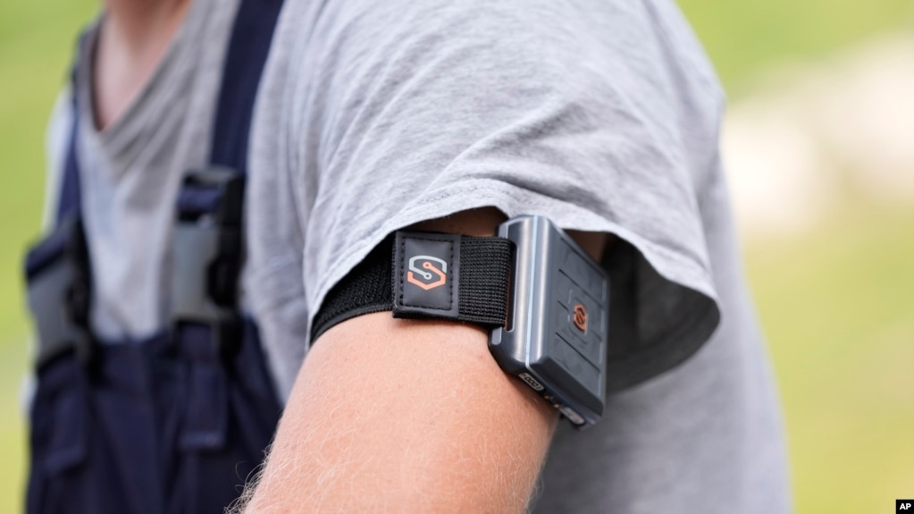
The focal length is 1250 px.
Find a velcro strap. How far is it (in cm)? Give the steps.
Location: (426, 282)
Edge pixels: (327, 294), (510, 269)
Size in pixels = sqrt((510 - 327)**2 + (294 - 269)**2) = 185 px
Physical size ~ 7.3 cm
Depth = focal length * physical size / size in pixels = 1250 * 7.3 / 185 = 49.3 cm
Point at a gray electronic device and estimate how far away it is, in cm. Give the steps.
Location: (555, 320)
Edge pixels: (534, 215), (574, 425)
Size in pixels = sqrt((574 - 534)**2 + (425 - 215)**2) = 214 px
Physical size ~ 8.5 cm
Depth = focal length * physical size / size in pixels = 1250 * 8.5 / 214 = 49.6 cm
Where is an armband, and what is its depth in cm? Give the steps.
Location: (501, 301)
Edge pixels: (361, 263), (605, 337)
Size in pixels = sqrt((605 - 361)**2 + (337 - 263)**2) = 255 px
Physical size ~ 10.1 cm
Depth = focal length * physical size / size in pixels = 1250 * 10.1 / 255 = 49.5 cm
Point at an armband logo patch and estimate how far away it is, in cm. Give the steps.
Location: (426, 274)
Edge pixels: (425, 316), (426, 232)
Size in pixels = sqrt((426 - 425)**2 + (316 - 232)**2) = 84 px
Physical size ~ 3.3 cm
Depth = focal length * physical size / size in pixels = 1250 * 3.3 / 84 = 49.1 cm
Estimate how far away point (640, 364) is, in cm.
58.7
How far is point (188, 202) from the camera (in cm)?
65.6
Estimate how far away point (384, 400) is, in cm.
47.2
